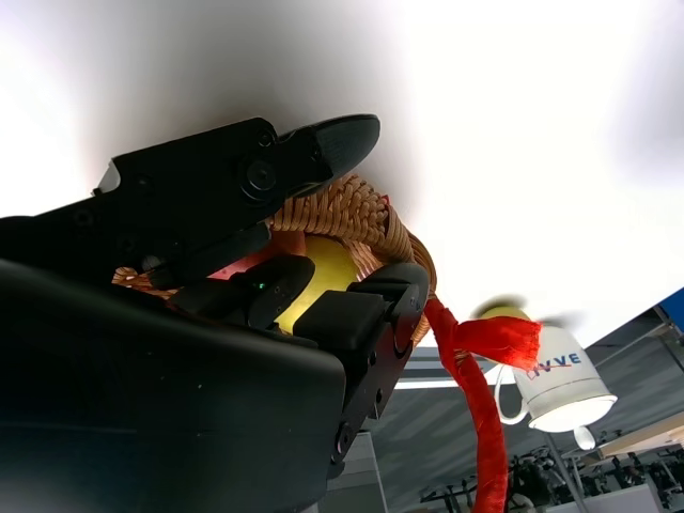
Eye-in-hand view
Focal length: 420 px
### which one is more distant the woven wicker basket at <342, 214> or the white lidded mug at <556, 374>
The white lidded mug lies farther out.

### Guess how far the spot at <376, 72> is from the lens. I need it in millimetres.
The depth is 201 mm.

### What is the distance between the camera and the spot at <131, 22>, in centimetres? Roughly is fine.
Roughly 16 cm from the viewpoint.

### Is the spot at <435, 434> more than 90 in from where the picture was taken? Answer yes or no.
yes

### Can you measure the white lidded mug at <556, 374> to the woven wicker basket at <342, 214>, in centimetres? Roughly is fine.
The distance is about 38 cm.

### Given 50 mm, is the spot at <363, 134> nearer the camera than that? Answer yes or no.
no

